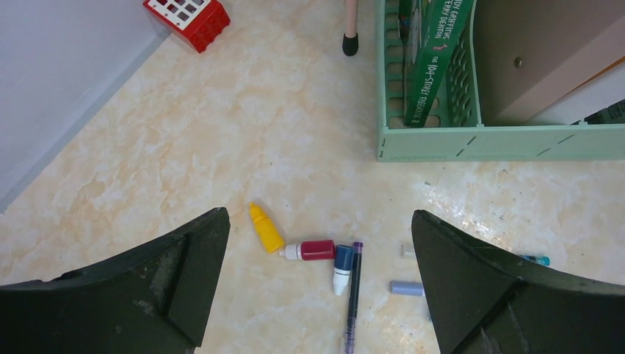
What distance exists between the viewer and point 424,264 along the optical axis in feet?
0.429

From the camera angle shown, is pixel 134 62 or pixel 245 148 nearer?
pixel 245 148

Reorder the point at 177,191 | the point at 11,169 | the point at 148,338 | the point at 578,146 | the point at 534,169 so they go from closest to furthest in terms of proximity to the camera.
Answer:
the point at 148,338 < the point at 578,146 < the point at 534,169 < the point at 177,191 < the point at 11,169

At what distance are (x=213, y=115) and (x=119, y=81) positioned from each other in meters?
0.160

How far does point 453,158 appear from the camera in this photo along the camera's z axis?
34.3cm

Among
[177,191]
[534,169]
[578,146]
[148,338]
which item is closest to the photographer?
[148,338]

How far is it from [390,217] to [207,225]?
0.851ft

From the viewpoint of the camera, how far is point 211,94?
1.364ft

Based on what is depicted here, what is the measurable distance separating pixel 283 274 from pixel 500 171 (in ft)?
0.864

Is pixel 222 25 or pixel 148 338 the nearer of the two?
pixel 148 338

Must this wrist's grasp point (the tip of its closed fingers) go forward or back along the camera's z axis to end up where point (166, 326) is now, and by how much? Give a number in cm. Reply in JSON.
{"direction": "back", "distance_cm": 5.8}

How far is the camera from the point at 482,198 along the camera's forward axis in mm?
342

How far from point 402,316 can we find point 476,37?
0.967ft

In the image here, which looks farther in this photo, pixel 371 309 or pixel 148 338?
pixel 371 309

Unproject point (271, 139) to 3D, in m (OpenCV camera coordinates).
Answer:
(-0.056, -0.046, 0.390)

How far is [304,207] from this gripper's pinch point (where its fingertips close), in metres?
0.217

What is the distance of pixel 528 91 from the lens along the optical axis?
242 millimetres

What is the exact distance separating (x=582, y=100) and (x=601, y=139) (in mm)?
73

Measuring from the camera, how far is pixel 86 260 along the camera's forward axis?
386 mm

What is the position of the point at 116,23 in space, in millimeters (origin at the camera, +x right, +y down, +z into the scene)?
(-266, -202, 415)

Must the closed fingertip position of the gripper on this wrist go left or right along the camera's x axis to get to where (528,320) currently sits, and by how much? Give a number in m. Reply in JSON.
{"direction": "right", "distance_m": 0.044}

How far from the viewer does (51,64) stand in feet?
1.268

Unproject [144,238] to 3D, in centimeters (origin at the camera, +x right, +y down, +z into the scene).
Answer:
(-20.9, 7.4, 38.2)

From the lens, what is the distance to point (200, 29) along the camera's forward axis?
41.0cm

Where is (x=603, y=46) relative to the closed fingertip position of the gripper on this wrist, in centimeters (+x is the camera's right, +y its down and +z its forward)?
(16.8, -9.6, 3.6)

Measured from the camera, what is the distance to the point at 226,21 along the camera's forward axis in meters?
0.432

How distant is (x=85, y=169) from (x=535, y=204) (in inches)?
21.42
